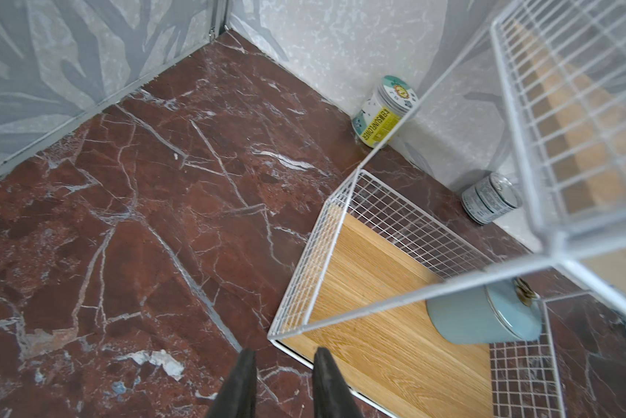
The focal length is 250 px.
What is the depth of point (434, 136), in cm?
48.3
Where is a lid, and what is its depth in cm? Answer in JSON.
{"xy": [398, 93], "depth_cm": 41.0}
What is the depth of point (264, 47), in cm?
48.1
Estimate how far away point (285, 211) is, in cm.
33.5
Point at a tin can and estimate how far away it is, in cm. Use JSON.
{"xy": [491, 197], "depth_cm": 45.3}
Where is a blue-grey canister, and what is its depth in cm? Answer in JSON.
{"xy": [494, 312], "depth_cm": 26.7}
